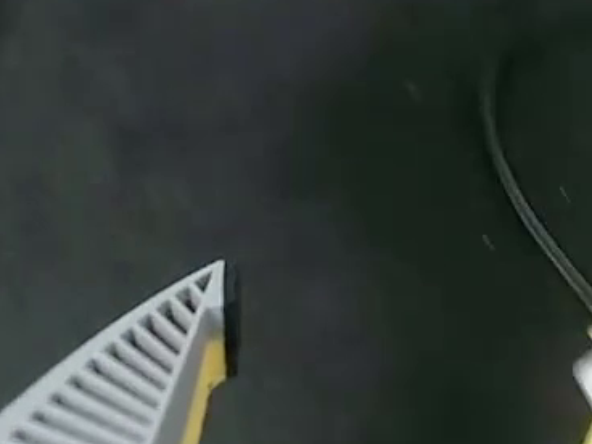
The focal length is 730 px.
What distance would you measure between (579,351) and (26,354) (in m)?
0.158

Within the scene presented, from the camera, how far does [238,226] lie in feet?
0.697

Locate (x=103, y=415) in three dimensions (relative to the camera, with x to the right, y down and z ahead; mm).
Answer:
(-23, 23, 90)

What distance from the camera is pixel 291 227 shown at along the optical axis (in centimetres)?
21.4

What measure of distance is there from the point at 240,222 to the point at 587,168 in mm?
105

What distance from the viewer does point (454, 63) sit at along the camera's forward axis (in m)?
0.218

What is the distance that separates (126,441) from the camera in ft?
0.286

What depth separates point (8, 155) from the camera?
0.207 meters

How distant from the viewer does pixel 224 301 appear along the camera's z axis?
11.5cm

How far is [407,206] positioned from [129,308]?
0.085 m

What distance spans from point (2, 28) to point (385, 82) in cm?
11.4

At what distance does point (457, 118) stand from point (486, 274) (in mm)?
47

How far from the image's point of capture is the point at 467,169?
0.218 metres

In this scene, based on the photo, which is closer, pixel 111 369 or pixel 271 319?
pixel 111 369

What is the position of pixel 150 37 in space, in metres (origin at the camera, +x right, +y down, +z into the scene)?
(-0.043, -0.054, 0.211)

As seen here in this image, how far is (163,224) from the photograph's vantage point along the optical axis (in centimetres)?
21.0

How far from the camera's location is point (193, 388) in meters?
0.104

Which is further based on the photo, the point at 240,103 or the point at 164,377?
the point at 240,103

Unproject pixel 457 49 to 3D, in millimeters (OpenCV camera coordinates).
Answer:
(49, -52, 219)
